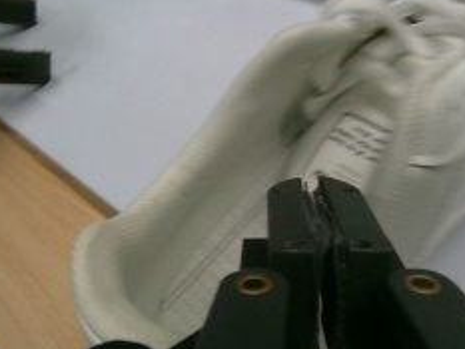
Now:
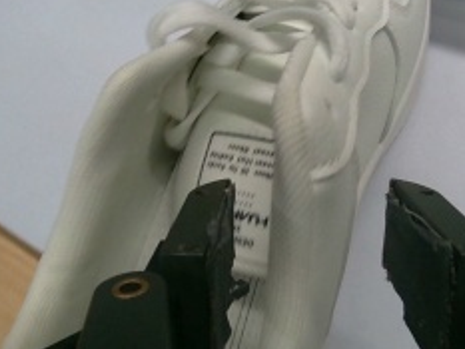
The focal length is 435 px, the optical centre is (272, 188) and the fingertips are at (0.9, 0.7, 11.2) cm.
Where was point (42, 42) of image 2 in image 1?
[171, 55]
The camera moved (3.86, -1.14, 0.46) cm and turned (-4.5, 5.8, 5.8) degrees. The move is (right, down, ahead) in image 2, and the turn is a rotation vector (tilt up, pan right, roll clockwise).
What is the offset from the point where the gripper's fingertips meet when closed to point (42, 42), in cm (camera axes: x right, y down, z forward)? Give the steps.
In image 1: (171, 55)
Lens distortion: small
Corrected for the turn = (171, 55) rotated by (4.5, -5.8, -5.8) degrees = (104, 26)
Disparity in x = 104 - 42 = 62 px
Pixels from centre = 104 - 272 = -168 px
Depth = (focal length * move right - pixels from centre * move ahead) / disparity = (435 * 3.86 - (-168) * 0.46) / 62 = (1679.1 - (-77.28)) / 62 = 1756.38 / 62 = 28.3 cm
Right of the camera = (x - centre x) * depth / focal length = (42 - 272) * 28.3 / 435 = -15.0 cm
Down from the camera = (y - centre y) * depth / focal length = (42 - 188) * 28.3 / 435 = -9.5 cm
From the fingertips = (right, down, depth) - fingertips = (-15.0, -9.5, 28.3) - (0.9, 0.7, 11.2) = (-15.9, -10.2, 17.1) cm
Is that point where the fingertips would close? no
